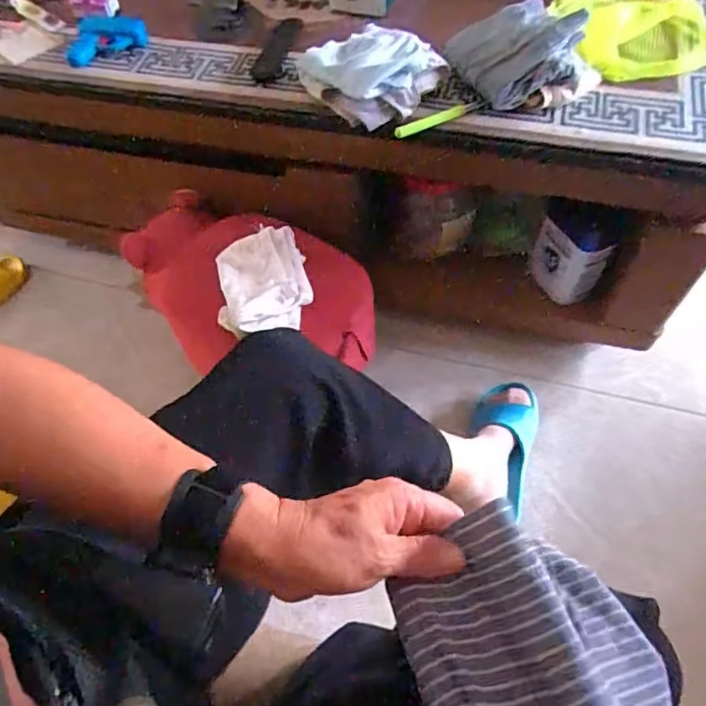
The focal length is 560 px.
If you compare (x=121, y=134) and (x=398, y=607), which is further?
(x=121, y=134)

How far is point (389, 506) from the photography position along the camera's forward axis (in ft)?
1.066

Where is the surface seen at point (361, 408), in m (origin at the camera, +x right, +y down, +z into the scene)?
(0.008, 0.062, 0.617)

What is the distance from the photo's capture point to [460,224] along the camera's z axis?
89.4cm

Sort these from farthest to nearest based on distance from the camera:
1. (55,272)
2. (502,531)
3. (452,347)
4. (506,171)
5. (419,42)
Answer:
(55,272), (452,347), (506,171), (419,42), (502,531)

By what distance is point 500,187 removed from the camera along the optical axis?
2.671 ft

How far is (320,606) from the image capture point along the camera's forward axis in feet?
1.941

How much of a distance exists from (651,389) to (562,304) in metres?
0.208

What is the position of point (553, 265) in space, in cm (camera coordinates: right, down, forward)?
(31.2, -13.6, 89.4)

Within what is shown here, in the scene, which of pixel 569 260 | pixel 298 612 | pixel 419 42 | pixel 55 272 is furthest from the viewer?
pixel 55 272

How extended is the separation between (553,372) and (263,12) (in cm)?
74.5

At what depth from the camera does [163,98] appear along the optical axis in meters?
0.774

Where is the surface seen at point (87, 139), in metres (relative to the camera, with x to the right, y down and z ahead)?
(-0.424, -0.339, 0.879)

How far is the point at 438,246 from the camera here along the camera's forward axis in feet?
3.063

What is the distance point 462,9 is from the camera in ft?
3.403

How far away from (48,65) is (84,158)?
0.143 metres

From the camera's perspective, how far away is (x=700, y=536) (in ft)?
2.693

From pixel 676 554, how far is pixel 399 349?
1.704ft

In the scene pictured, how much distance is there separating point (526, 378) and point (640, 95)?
1.452ft

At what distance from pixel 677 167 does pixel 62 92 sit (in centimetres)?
83.4

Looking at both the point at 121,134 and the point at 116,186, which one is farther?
the point at 116,186

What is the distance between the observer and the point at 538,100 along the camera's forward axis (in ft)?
2.297

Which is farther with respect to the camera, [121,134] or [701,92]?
[121,134]
